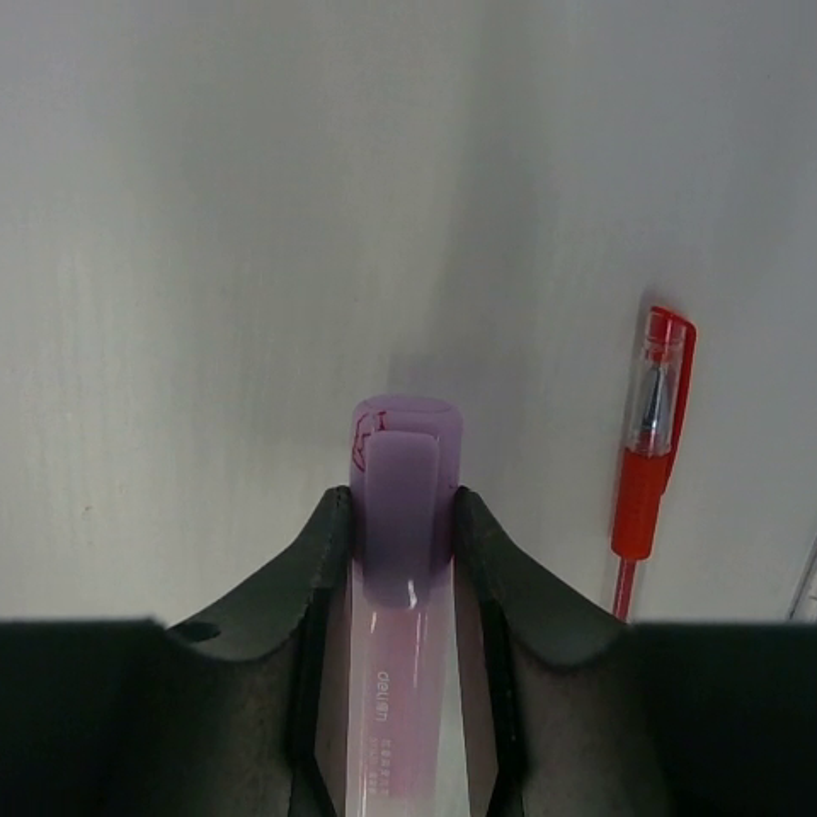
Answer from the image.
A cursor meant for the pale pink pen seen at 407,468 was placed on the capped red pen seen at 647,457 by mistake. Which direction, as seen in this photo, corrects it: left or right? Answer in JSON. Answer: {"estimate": "left"}
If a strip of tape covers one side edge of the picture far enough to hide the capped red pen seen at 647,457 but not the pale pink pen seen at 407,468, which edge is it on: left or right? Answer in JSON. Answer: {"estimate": "right"}
